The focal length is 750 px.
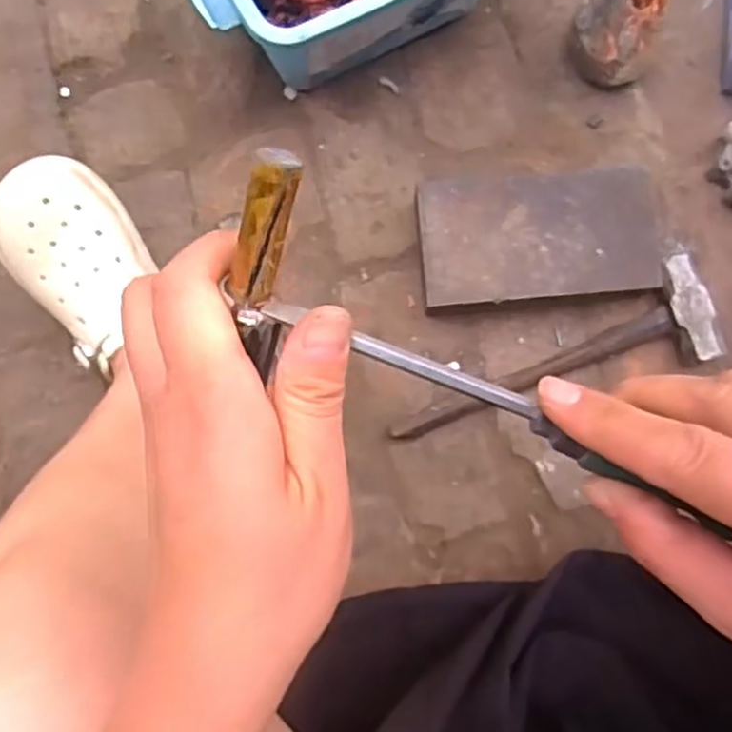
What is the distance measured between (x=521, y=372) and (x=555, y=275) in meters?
0.11

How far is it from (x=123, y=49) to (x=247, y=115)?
133mm

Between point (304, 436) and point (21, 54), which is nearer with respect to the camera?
point (304, 436)

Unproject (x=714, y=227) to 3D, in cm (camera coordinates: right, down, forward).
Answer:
(35.2, -13.9, 72.8)

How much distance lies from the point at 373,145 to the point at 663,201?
299 mm

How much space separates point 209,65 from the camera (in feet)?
2.48

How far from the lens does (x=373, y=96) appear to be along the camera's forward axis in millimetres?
748

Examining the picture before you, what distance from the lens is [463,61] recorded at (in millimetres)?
746

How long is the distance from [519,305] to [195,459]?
56.4 cm

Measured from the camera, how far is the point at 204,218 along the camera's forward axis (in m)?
0.75

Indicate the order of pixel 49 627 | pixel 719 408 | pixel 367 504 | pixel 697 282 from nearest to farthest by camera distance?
pixel 719 408 → pixel 49 627 → pixel 697 282 → pixel 367 504

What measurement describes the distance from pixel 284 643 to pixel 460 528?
0.53 metres

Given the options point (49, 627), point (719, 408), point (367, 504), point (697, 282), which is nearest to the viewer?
point (719, 408)

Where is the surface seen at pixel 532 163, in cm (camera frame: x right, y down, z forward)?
(17.0, -20.7, 75.1)

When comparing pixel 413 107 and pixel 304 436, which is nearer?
pixel 304 436

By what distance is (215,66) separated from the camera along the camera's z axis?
0.75m

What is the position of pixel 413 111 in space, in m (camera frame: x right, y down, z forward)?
(0.048, -0.253, 0.744)

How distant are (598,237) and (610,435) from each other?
0.52 m

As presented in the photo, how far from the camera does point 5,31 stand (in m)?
0.74

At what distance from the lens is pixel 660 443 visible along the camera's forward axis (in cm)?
19.7

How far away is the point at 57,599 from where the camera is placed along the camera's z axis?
31.4cm

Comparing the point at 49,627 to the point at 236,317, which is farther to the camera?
the point at 49,627

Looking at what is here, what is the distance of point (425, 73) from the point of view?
746 mm
